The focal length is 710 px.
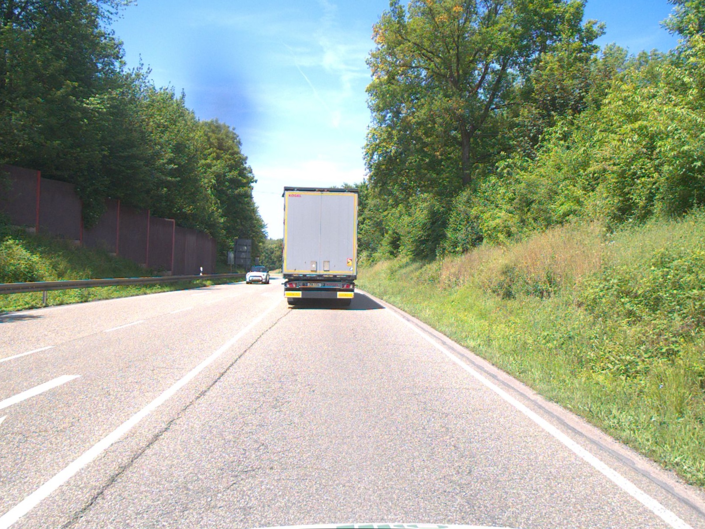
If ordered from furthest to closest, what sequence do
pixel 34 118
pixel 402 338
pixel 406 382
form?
pixel 34 118 → pixel 402 338 → pixel 406 382

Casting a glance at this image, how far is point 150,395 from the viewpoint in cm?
819

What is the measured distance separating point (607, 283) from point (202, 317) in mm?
11328

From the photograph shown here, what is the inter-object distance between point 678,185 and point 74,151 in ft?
101

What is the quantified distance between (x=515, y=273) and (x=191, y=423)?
585 inches

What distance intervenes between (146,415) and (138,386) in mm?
1689

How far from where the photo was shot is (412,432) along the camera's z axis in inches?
259

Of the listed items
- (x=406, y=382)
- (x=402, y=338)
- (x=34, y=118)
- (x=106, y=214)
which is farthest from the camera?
(x=106, y=214)

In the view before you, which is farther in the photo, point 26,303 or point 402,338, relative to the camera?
point 26,303

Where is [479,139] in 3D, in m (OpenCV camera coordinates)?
(7.68, -7.17, 42.99)

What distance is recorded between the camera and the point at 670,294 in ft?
31.2

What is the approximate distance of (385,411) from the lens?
7.52 m

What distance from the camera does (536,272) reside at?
717 inches

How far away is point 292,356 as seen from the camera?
468 inches

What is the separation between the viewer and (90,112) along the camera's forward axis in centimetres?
3753

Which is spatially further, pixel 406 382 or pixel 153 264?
pixel 153 264

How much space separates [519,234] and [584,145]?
3.38 metres

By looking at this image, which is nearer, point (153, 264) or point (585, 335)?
point (585, 335)

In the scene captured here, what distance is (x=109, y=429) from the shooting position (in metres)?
6.50

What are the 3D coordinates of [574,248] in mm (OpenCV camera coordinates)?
(5380, -359, 17185)

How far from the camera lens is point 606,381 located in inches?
340

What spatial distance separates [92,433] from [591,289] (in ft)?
34.7

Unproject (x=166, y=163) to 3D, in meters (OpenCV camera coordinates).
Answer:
(-12.30, -6.37, 47.13)
